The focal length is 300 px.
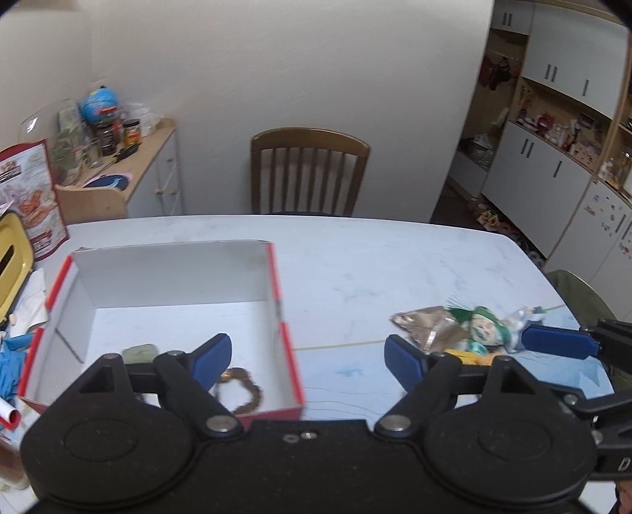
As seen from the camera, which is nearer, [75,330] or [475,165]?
[75,330]

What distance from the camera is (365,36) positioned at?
843 millimetres

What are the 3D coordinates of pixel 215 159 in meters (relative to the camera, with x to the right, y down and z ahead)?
(-0.382, -0.449, 1.093)

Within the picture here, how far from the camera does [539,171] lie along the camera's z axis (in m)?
1.744

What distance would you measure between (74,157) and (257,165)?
642 mm

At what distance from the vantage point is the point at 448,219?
2.336 m

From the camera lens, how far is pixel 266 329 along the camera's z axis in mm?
389

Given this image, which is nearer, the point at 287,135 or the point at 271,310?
the point at 271,310

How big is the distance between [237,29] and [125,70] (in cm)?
44.0

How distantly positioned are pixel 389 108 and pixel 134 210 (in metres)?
1.039

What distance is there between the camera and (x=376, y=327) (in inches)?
16.52

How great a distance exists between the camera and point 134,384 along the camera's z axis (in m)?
0.082

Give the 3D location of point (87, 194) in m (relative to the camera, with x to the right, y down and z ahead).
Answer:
(-0.472, -0.159, 0.477)

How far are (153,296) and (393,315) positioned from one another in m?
0.356

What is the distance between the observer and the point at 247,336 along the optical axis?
377mm

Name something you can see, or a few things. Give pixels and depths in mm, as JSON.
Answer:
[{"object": "cluttered cabinet", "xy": [152, 174], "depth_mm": 718}, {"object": "table", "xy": [375, 261], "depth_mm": 531}, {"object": "desk", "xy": [355, 253], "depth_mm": 542}, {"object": "wooden chair", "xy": [310, 172], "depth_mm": 1130}]

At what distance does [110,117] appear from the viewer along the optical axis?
2.329 feet

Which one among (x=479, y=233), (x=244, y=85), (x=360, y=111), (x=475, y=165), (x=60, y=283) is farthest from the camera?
(x=475, y=165)
